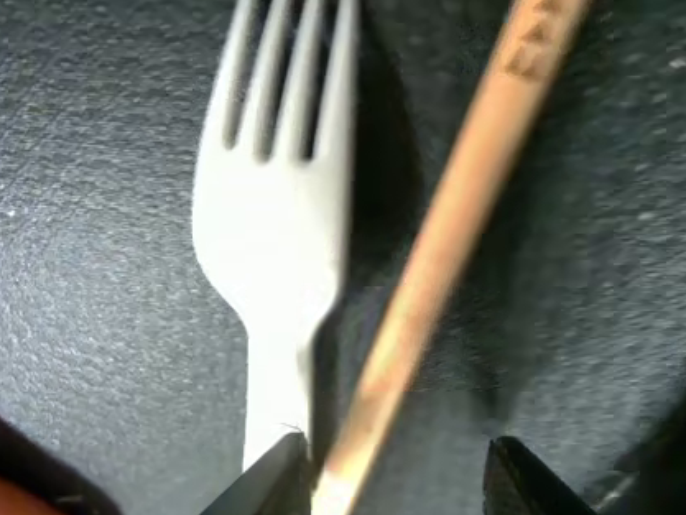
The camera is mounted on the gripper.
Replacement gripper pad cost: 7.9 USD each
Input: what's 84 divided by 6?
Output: 14
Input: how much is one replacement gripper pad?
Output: 7.9 USD
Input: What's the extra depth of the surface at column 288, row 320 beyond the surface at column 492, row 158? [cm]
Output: 2.4
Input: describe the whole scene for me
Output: It's a close-up of a dark, textured surface with a white fork on it, tines pointing up, and a tan stick lying diagonally to its right. Two dark gripper tips poke in at the bottom edge. Part of something dark and orange shows in the bottom left corner.
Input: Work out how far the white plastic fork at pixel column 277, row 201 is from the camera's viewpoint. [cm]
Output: 9.0
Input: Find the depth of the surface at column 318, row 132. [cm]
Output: 8.5
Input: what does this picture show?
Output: A white fork and a light brown stick with dark markings lie side by side on a dark textured surface.
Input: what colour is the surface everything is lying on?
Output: It's dark grey, close to black.
